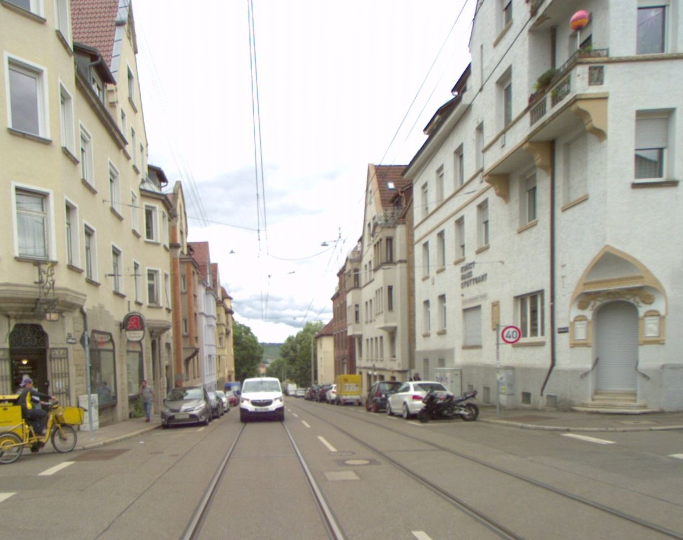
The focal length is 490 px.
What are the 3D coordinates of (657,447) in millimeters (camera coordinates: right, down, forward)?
(6189, 3573, 10292)

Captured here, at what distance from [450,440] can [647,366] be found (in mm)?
5965

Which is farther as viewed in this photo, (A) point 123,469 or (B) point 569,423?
(B) point 569,423

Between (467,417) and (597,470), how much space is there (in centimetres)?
773

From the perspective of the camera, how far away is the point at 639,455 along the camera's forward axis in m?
9.65

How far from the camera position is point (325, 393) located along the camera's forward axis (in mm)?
42903

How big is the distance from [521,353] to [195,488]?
14.3m

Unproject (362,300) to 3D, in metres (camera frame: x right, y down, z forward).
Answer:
(1.66, 2.91, 46.35)

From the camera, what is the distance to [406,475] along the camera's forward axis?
815 centimetres

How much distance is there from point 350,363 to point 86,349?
39.6m

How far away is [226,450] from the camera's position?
36.6 ft

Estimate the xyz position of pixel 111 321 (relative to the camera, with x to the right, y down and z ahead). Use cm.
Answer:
(-885, 185, 1801)

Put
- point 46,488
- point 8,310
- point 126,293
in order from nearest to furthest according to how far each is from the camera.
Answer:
point 46,488
point 8,310
point 126,293

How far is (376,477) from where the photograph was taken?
7944mm

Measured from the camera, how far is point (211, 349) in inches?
2028

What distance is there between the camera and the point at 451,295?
2531cm

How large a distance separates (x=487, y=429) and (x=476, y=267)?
7033 mm

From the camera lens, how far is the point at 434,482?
7.55 meters

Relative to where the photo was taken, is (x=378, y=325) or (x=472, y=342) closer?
(x=472, y=342)

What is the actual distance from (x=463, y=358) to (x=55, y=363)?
56.8 ft

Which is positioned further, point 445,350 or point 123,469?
point 445,350

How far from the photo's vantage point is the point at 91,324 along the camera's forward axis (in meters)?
15.7

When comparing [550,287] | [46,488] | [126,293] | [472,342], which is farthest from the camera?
[472,342]
